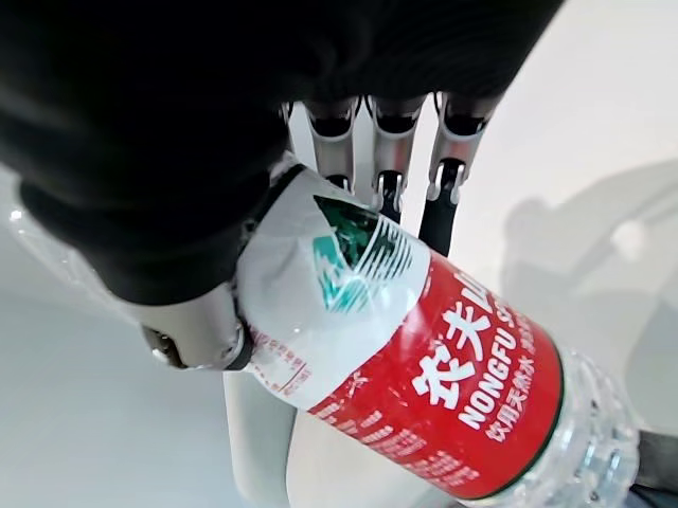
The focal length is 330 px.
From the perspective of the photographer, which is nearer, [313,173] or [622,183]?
[313,173]

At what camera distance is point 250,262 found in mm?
88

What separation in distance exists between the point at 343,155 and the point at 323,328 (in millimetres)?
83

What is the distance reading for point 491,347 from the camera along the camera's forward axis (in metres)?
0.098

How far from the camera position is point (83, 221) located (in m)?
0.053

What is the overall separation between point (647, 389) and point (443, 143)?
16.9 centimetres

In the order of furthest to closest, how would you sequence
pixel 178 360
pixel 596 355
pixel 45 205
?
pixel 596 355, pixel 178 360, pixel 45 205

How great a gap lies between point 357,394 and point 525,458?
0.055 metres

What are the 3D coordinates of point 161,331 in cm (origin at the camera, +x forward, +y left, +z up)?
(7.9, 3.8, -1.5)

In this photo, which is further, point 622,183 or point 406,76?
point 622,183

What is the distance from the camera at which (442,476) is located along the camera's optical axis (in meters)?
0.109

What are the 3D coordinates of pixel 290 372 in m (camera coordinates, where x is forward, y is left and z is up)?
(0.096, 0.009, -0.029)

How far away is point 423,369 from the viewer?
0.094m

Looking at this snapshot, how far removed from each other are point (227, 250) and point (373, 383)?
55 mm

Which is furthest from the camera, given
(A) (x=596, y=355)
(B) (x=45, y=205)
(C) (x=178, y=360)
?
(A) (x=596, y=355)

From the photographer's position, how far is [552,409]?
0.101 m

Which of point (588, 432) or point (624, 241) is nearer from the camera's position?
point (588, 432)

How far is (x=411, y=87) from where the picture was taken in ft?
0.219

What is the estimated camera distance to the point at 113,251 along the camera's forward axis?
0.187 ft

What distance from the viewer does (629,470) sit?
0.107m

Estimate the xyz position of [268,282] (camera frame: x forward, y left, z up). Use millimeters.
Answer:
(89, 15, -3)

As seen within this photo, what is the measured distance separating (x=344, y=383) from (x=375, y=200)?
89 mm

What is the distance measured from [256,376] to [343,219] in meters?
0.055
